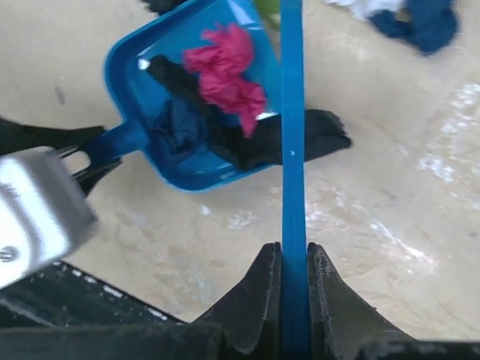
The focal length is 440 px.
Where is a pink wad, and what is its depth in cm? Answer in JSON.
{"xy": [223, 69], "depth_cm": 28.4}
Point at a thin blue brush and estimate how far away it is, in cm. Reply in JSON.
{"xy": [292, 136], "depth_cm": 12.0}
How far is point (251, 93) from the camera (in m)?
0.30
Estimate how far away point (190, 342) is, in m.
0.03
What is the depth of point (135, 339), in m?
0.03
